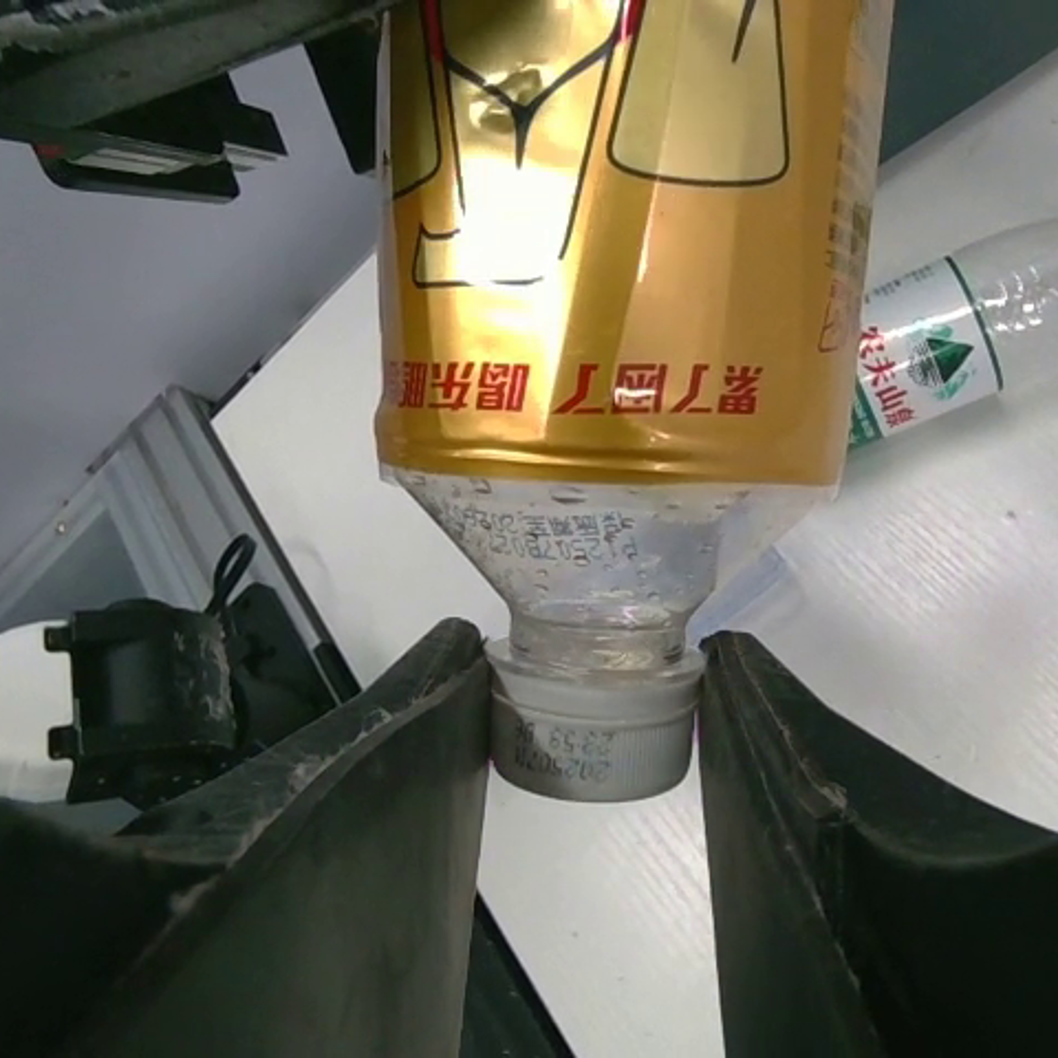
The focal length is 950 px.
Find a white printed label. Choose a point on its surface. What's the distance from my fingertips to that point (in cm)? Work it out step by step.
Where the fingertips would meet: pixel (596, 642), depth ≈ 14.9 cm
White printed label: pixel (926, 358), depth ≈ 38.8 cm
Forward = object depth - fingertip depth = 38.8 - 14.9 = 23.9 cm
Right of the fingertips ≈ 13.1 cm
Down from the fingertips ≈ -8.6 cm
Total distance = √(forward² + right² + down²) = √(23.9² + 13.1² + (-8.6)²) = 28.6 cm
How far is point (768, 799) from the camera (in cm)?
8.6
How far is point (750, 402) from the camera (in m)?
0.104
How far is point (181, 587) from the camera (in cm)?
60.3
